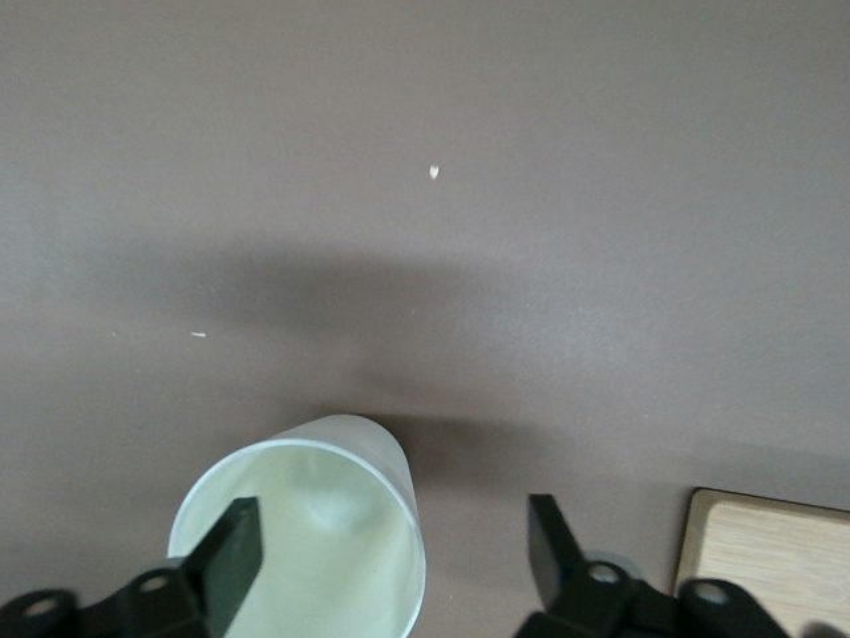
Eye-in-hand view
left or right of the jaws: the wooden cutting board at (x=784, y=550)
right
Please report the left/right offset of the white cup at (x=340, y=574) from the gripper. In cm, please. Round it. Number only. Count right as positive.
-2
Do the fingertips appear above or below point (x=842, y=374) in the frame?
Below.
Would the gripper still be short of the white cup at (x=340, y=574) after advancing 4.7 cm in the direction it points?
No.
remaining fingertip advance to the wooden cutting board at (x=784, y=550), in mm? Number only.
42
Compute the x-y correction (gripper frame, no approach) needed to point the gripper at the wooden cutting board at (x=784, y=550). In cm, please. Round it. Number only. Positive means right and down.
(16, 4)
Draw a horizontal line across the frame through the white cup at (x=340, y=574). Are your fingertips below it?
No.
